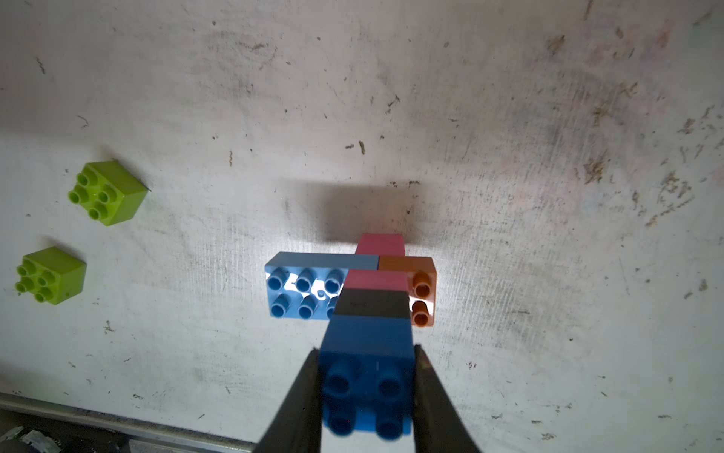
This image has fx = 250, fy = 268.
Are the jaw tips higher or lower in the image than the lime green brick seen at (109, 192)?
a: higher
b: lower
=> b
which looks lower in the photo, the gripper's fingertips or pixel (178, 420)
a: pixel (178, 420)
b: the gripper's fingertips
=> a
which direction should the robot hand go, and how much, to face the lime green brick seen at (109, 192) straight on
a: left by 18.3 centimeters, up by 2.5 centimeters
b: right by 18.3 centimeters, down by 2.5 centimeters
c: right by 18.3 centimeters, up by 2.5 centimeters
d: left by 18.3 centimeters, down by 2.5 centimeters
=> a
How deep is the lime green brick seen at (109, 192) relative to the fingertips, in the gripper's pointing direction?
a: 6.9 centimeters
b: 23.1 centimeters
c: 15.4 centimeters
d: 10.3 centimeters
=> d
